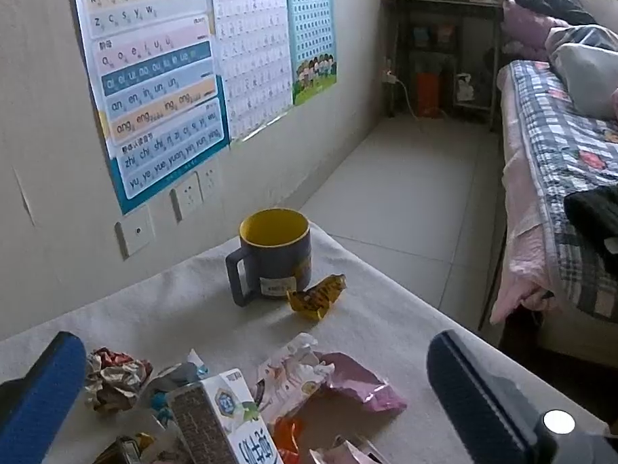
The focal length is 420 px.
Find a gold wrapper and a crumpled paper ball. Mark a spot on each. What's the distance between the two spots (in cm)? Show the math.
Gold wrapper: pixel (317, 295), depth ≈ 47.0 cm
Crumpled paper ball: pixel (117, 375), depth ≈ 36.5 cm
Gap across the image ≈ 21.3 cm
Depth gap = 47.0 - 36.5 = 10.5 cm
Straight-line distance = sqrt(gap across the image^2 + depth gap^2) = sqrt(21.3^2 + 10.5^2) = 23.7 cm
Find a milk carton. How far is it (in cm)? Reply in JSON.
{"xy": [232, 450], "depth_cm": 24.4}
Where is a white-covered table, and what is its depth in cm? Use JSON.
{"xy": [395, 334], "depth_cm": 43.3}
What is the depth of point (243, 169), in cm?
118.9
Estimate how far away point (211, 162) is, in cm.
105.7
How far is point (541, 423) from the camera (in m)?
0.06
